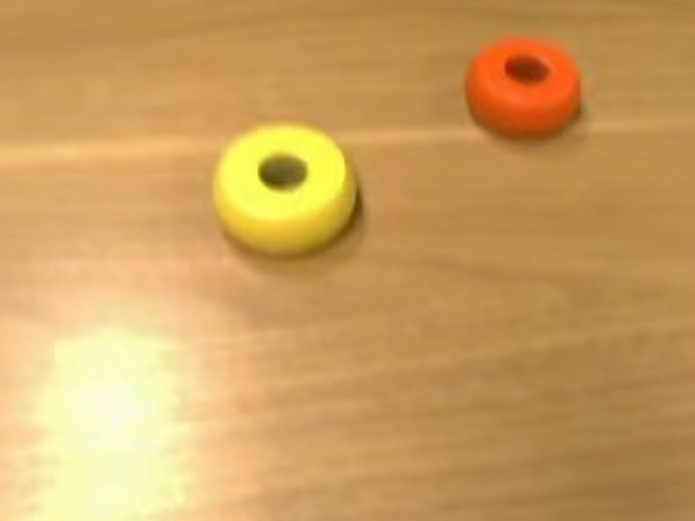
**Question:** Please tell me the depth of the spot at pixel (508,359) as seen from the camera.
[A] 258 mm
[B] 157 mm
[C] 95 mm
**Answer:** A

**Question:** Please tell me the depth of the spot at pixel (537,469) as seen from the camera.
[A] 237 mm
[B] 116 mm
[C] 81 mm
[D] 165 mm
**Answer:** A

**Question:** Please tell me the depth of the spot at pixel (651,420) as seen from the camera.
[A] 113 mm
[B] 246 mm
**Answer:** B

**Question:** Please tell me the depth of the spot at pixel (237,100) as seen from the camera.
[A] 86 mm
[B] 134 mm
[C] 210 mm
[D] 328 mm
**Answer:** D

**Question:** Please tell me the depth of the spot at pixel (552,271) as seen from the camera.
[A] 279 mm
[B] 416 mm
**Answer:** A

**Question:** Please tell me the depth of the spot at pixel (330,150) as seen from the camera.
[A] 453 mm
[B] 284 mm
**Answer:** B

